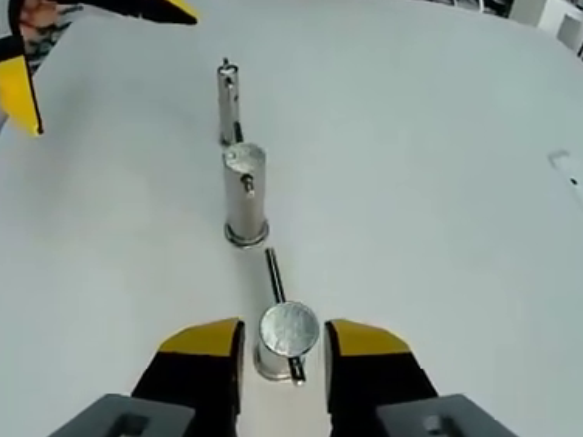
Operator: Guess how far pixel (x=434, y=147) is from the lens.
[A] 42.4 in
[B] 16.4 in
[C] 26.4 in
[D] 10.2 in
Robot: D
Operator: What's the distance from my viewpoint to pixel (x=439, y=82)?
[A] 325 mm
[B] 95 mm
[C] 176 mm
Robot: A
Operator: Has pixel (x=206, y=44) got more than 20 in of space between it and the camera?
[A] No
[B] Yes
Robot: A
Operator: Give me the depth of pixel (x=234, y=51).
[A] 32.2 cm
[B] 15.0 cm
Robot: A
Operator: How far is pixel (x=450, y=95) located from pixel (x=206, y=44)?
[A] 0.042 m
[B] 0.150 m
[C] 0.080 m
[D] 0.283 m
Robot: D
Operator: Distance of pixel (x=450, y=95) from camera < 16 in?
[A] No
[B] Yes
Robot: B
